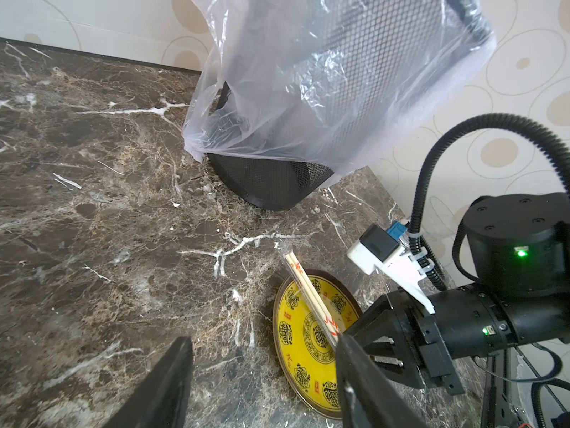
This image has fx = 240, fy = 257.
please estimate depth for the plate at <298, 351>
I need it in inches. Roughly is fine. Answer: 11 in.
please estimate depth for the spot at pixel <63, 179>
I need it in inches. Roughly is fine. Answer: 8 in.
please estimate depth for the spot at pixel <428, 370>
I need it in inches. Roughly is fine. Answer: 9 in.
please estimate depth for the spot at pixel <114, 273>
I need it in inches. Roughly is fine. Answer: 8 in.
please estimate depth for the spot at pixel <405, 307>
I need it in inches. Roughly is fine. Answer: 10 in.
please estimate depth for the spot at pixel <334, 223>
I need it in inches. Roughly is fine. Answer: 17 in.
